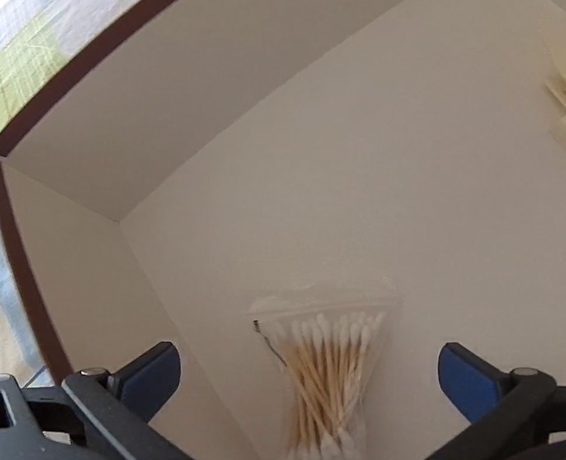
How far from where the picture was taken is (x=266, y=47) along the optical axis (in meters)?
0.27

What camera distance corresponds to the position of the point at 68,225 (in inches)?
8.89

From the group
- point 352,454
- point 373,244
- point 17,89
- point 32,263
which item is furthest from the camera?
point 17,89

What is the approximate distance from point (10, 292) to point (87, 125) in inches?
6.68

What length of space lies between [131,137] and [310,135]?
11.1 centimetres

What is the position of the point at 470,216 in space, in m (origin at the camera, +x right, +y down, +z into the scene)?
(0.104, -0.008, 0.226)

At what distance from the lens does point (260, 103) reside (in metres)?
0.28

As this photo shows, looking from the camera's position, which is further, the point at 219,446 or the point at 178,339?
the point at 178,339

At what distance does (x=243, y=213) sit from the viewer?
262 mm

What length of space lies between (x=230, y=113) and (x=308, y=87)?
0.05 metres

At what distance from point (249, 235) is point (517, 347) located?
0.537 ft

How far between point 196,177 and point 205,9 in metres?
0.11

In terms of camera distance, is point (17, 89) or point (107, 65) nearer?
point (107, 65)

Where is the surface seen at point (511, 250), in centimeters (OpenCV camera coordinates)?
(12.4, 1.1, 21.4)

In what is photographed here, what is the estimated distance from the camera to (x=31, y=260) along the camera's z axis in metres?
0.18

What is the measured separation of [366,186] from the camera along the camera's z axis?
9.72 inches

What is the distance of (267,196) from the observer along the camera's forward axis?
0.26 meters

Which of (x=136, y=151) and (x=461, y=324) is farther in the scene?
(x=136, y=151)

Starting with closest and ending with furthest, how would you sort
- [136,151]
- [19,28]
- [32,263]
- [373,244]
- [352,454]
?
[32,263] < [352,454] < [373,244] < [136,151] < [19,28]

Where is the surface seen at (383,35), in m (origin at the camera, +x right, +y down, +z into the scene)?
(0.067, -0.135, 0.276)

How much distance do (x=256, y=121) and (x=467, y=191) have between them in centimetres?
14.0

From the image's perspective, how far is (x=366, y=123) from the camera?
0.26 meters

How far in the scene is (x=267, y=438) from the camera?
21.9 centimetres
